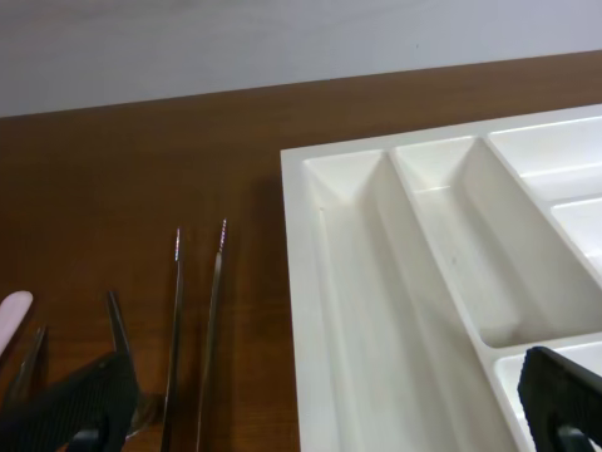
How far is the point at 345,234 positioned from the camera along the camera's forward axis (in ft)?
1.12

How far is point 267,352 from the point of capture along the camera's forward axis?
0.882ft

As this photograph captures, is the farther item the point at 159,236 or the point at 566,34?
the point at 566,34

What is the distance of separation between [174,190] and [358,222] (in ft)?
0.64

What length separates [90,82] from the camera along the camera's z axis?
0.60m

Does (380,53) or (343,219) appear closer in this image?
(343,219)

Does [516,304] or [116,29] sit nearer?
[516,304]

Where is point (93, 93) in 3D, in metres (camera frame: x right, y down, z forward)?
(-0.301, -0.193, 0.614)

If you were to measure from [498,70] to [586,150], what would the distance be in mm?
248

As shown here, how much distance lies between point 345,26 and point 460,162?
0.30 meters

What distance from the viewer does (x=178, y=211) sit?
39.7 centimetres

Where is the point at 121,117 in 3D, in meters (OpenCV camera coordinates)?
(-0.249, -0.150, 0.583)

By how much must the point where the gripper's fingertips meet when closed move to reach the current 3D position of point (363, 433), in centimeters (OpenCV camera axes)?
(2.8, 8.0, 12.6)

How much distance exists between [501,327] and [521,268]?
0.05 m

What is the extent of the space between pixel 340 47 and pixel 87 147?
1.172 ft

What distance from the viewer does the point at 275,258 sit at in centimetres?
33.3

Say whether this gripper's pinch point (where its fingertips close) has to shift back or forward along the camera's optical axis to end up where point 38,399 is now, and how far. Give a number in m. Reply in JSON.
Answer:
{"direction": "back", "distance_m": 0.022}

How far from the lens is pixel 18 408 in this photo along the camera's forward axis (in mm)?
70

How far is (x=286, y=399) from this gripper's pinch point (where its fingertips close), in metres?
0.16

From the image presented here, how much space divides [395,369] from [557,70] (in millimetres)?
501

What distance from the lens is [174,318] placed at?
0.30 m

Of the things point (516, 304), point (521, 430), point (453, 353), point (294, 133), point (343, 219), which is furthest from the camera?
point (294, 133)

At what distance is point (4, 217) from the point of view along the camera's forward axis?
0.43 meters

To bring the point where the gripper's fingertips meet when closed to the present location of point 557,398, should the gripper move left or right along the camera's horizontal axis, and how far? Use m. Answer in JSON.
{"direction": "right", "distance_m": 0.045}

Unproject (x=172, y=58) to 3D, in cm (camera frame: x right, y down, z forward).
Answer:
(-17.8, -23.3, 58.1)

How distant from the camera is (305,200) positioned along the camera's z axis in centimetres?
30.2

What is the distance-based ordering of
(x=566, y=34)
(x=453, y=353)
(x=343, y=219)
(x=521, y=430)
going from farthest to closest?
(x=566, y=34)
(x=343, y=219)
(x=453, y=353)
(x=521, y=430)
